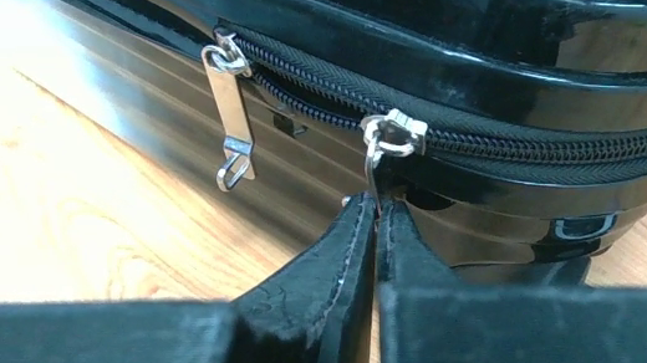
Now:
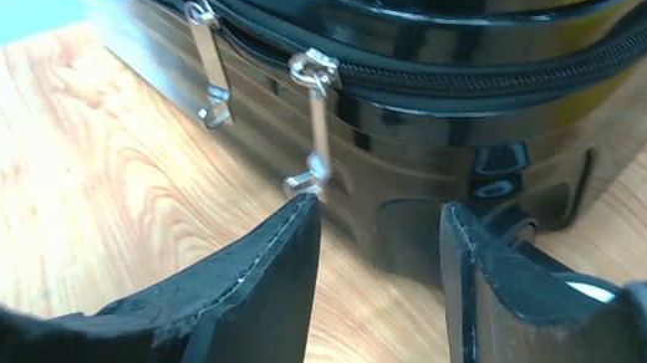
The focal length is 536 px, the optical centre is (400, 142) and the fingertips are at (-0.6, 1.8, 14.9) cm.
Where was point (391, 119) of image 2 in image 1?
[481, 186]
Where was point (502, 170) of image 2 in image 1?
[585, 235]
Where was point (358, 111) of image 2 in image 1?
[442, 176]
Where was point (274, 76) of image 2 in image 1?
[315, 126]
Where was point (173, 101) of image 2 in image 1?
[125, 138]
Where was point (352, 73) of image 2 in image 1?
[448, 141]
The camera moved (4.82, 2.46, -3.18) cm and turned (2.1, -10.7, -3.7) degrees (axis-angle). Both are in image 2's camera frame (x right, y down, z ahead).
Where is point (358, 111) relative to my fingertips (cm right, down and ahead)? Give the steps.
Same point in image 1: (442, 176)
Lens distortion: small
With the camera's turn undone = (442, 176) rotated by (-2.1, 10.7, 3.7) degrees = (543, 203)
Parallax in x = 543 - 358 = 185 px
Pixels from centre = 543 - 400 = 143 px
Depth = (focal length * move right - pixels from centre * move ahead) / parallax = (536 * 4.82 - 143 * (-3.18)) / 185 = (2583.52 - (-454.74)) / 185 = 3038.26 / 185 = 16.4 cm
Right of the camera = (x - centre x) * depth / focal length = (358 - 400) * 16.4 / 536 = -1.3 cm
Down from the camera = (y - centre y) * depth / focal length = (111 - 142) * 16.4 / 536 = -0.9 cm
Offset = (right, down, depth) - fingertips = (-1.3, -0.9, 16.4) - (-0.6, 1.8, 14.9) = (-0.7, -2.7, 1.5) cm
Is that point where the fingertips would close? no
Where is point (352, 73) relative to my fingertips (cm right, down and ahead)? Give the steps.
Same point in image 1: (448, 141)
Lens distortion: small
With the camera's turn undone = (448, 141) rotated by (-2.1, 10.7, 3.7) degrees = (551, 168)
Parallax in x = 551 - 352 = 199 px
Pixels from centre = 551 - 400 = 151 px
Depth = (focal length * move right - pixels from centre * move ahead) / parallax = (536 * 4.82 - 151 * (-3.18)) / 199 = (2583.52 - (-480.18)) / 199 = 3063.7 / 199 = 15.4 cm
Right of the camera = (x - centre x) * depth / focal length = (352 - 400) * 15.4 / 536 = -1.4 cm
Down from the camera = (y - centre y) * depth / focal length = (73 - 142) * 15.4 / 536 = -2.0 cm
Offset = (right, down, depth) - fingertips = (-1.4, -2.0, 15.4) - (-0.6, 1.8, 14.9) = (-0.8, -3.8, 0.5) cm
Is that point where the fingertips would close? no
